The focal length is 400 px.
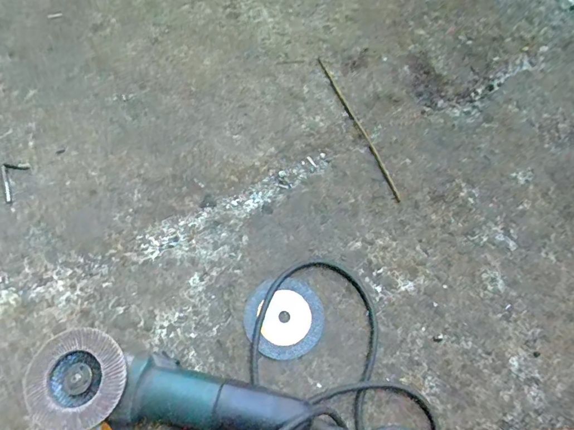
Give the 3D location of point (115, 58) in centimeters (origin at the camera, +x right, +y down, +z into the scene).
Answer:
(-28.0, -25.6, 64.9)

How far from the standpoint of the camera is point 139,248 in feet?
1.82

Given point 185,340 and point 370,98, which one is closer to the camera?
point 185,340

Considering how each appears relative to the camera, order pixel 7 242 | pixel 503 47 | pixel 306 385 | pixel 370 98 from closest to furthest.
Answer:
1. pixel 306 385
2. pixel 7 242
3. pixel 370 98
4. pixel 503 47

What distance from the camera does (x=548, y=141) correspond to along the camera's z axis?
64.3 cm

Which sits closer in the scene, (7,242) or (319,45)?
(7,242)

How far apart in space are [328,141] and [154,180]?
0.27 metres

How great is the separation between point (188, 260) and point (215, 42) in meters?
0.38

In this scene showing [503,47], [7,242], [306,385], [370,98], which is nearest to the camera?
[306,385]

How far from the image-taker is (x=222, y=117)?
0.62 metres

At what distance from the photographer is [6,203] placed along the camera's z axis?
55.3cm

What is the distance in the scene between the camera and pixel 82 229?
0.55 m

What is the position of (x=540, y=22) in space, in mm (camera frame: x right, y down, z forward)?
(465, -353, 728)

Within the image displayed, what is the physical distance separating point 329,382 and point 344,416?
0.141 feet

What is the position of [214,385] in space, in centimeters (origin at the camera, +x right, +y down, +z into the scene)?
(-7.9, 18.6, 43.1)

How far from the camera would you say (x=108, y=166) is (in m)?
0.58

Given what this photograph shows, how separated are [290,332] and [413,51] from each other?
0.51 meters

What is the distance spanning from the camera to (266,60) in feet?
2.18

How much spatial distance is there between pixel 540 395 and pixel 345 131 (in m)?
0.45

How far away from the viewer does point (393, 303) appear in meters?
0.53

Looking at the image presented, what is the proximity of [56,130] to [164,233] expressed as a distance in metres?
0.24

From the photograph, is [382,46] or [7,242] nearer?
[7,242]

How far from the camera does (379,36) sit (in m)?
0.69
